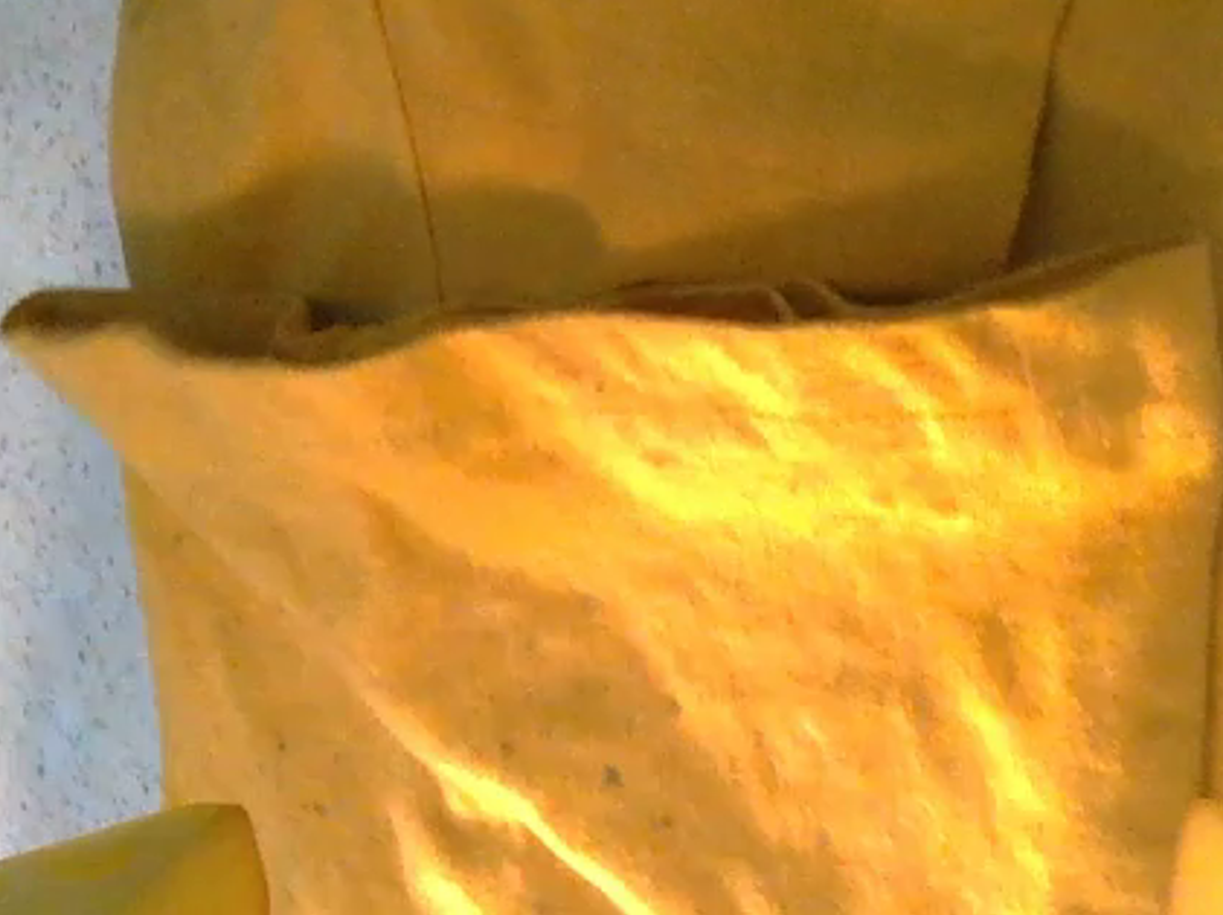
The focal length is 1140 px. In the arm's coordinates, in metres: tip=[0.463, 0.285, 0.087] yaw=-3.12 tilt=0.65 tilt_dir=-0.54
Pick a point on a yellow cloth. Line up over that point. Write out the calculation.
Yellow cloth: pixel (530, 18)
Going straight down, the gripper lands at: (974, 657)
Gap right in the picture ≈ -0.067 m
Gap up in the picture ≈ 0.086 m
Picture right, in the arm's axes = (cos(yaw), sin(yaw)) = (cos(-3.12), sin(-3.12)) = (-1.000, -0.022)
Picture up, in the arm's axes = (-sin(yaw), cos(yaw)) = (0.022, -1.000)
Move = gap right * picture right + gap up * picture up = -0.067 * (-1.000, -0.022) + 0.086 * (0.022, -1.000) = (0.069, -0.085) m
Goal = tip + move = (0.463, 0.285) + (0.069, -0.085) = (0.532, 0.200) m
Distance to move = sqrt(0.069^2 + (-0.085)^2) = 0.109 m
Lined up to begin with (within 0.02 m)? 0.109 >= 0.02, so no
